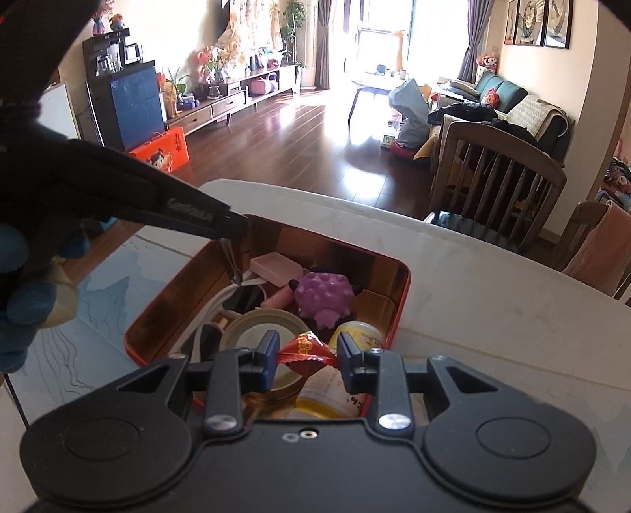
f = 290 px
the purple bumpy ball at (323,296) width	4.9 centimeters.
